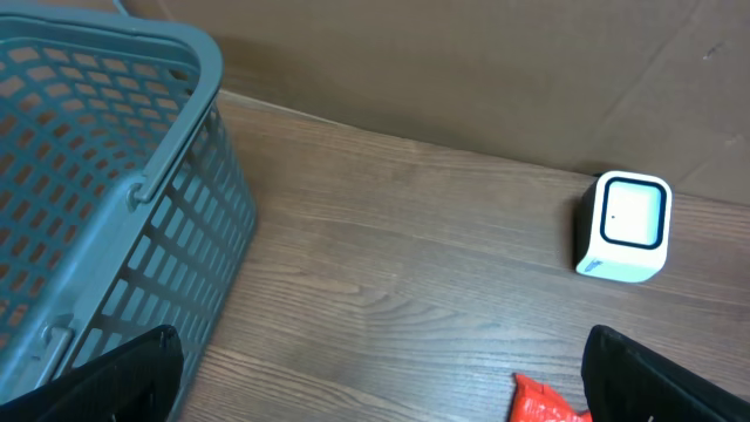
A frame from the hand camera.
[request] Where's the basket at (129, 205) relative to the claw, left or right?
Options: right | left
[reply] left
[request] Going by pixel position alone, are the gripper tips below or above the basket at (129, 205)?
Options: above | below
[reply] below
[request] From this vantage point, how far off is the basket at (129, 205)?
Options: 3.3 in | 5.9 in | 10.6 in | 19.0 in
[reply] 10.6 in
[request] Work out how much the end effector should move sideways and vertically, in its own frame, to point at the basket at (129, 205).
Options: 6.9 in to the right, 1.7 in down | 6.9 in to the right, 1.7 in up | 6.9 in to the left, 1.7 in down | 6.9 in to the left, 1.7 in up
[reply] 6.9 in to the left, 1.7 in down
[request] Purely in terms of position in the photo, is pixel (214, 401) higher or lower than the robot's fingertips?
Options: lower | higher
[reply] lower
